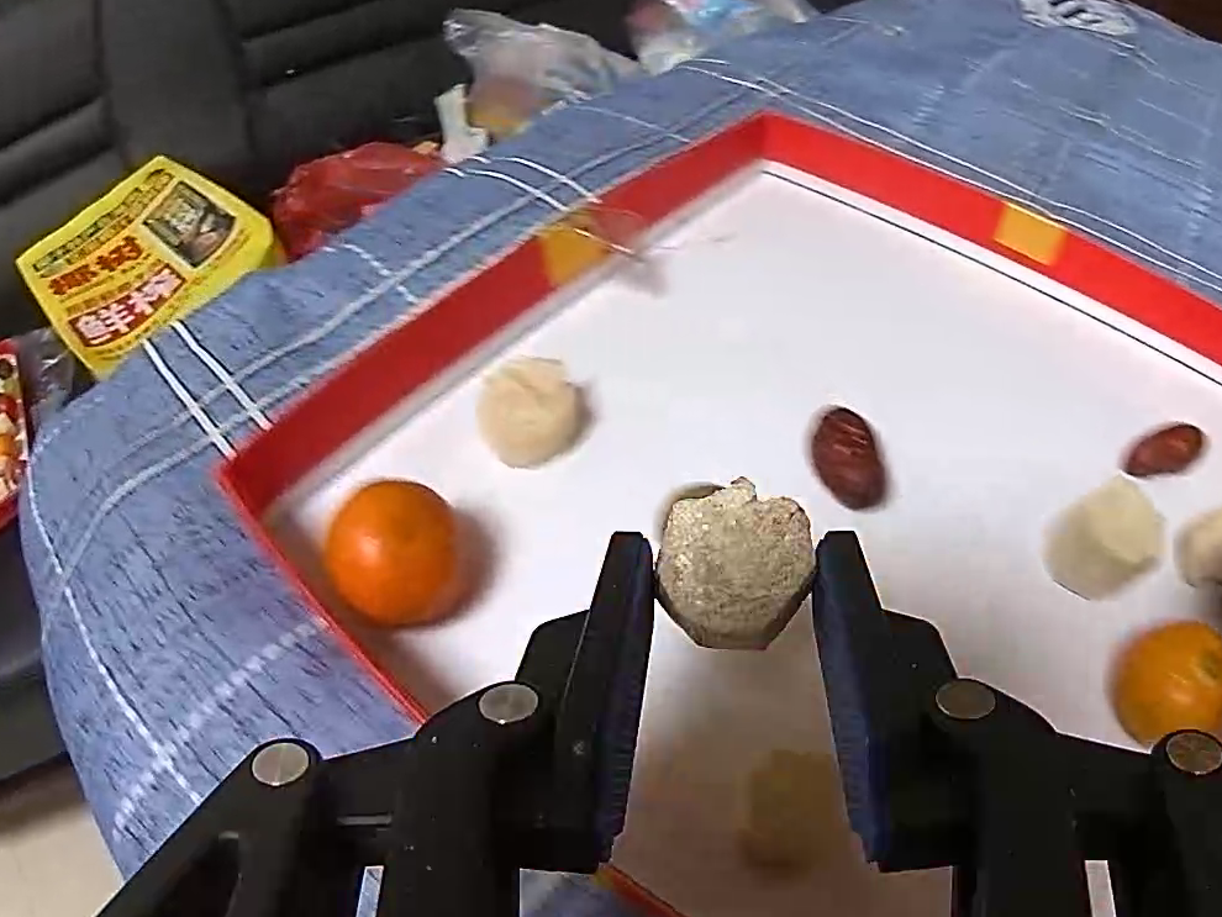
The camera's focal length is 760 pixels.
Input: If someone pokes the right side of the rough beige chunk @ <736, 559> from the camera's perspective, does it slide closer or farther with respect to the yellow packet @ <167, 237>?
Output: closer
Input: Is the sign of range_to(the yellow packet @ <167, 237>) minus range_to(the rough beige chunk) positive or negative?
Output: positive
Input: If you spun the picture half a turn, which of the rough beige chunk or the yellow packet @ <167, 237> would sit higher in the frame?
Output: the rough beige chunk
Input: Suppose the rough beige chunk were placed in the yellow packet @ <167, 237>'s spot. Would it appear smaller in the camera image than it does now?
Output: yes
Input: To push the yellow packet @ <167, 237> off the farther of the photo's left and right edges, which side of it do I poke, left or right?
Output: left
